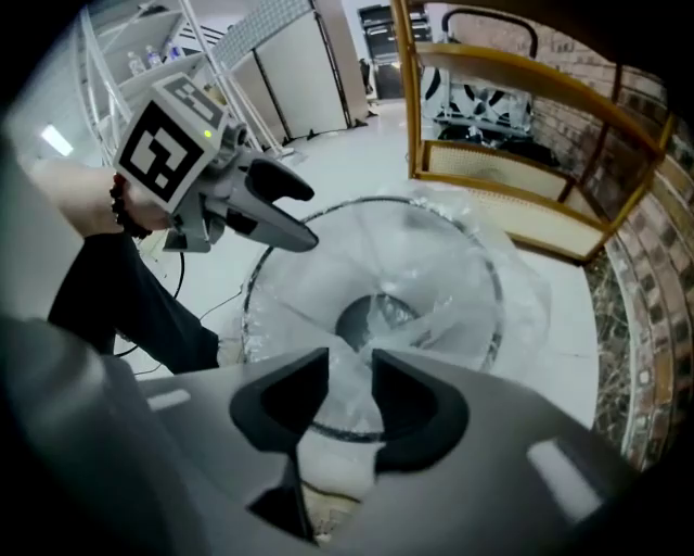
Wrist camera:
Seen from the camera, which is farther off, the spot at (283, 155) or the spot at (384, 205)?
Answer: the spot at (283, 155)
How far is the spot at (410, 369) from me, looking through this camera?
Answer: 2.9 inches
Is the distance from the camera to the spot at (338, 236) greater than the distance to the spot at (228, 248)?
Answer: no
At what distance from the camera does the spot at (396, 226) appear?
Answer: 8.3 inches
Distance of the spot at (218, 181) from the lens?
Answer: 3.9 inches
